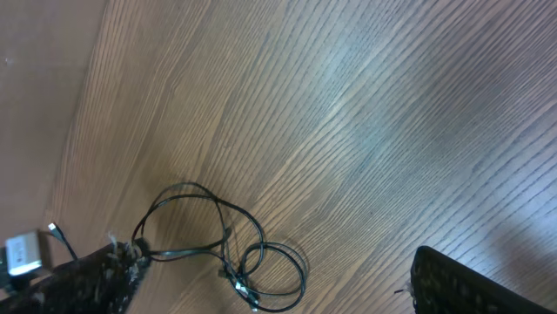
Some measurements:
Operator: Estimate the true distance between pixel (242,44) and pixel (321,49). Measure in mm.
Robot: 106
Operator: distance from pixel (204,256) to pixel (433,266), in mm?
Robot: 475
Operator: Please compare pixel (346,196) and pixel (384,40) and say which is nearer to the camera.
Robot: pixel (384,40)
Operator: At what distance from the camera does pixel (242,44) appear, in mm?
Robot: 371
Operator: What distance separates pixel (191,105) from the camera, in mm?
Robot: 427
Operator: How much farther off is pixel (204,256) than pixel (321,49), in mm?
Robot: 164
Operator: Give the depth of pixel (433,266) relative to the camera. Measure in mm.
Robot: 83
